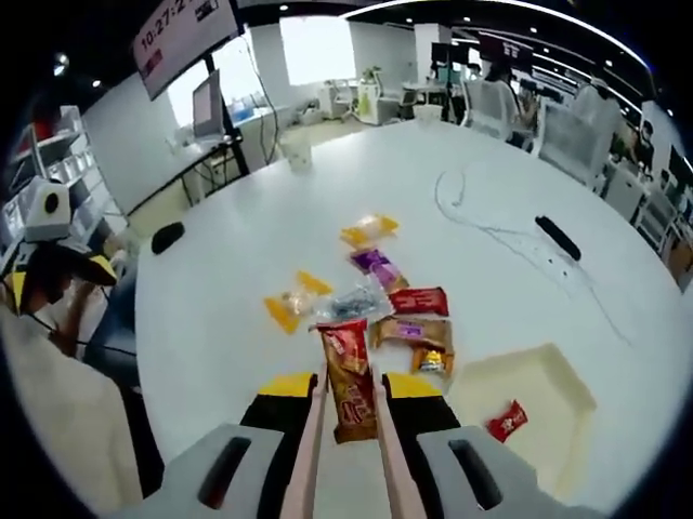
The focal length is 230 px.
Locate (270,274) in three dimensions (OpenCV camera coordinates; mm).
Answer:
(-113, 9, 311)

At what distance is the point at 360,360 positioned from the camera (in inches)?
5.03

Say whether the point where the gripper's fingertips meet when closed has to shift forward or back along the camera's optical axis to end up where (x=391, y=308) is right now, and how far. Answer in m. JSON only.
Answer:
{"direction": "forward", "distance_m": 0.108}

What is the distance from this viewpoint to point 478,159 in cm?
51.4

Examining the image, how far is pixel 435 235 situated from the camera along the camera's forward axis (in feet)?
1.075

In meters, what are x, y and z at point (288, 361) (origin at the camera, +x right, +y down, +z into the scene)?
(-0.066, 0.101, 0.225)

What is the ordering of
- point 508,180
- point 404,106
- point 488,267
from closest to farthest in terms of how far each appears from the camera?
1. point 488,267
2. point 508,180
3. point 404,106

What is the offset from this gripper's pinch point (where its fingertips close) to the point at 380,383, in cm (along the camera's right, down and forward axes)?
(0.3, -0.1, -3.1)

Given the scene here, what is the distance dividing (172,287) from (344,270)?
0.310 m

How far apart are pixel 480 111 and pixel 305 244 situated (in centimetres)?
193.4

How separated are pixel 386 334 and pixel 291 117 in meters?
4.754

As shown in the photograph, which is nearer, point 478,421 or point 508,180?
point 478,421

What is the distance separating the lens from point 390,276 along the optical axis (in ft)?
0.853

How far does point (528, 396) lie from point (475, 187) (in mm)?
408

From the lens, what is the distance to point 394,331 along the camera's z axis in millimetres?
218

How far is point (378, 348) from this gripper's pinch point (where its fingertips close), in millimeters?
104

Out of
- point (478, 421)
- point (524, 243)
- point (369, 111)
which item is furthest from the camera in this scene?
point (369, 111)

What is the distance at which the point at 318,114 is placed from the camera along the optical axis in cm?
370.1

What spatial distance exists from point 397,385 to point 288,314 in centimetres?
18.4

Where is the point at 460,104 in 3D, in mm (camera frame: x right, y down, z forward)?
(1926, -2859, 2921)

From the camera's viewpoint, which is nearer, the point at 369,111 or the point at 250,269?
the point at 250,269

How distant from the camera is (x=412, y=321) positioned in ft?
0.736

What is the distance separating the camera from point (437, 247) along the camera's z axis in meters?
0.312

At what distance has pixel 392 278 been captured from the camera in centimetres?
25.9

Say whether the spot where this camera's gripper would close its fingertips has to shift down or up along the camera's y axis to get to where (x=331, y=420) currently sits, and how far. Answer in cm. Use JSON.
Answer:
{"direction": "down", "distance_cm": 8.9}

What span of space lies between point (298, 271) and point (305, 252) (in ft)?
0.122
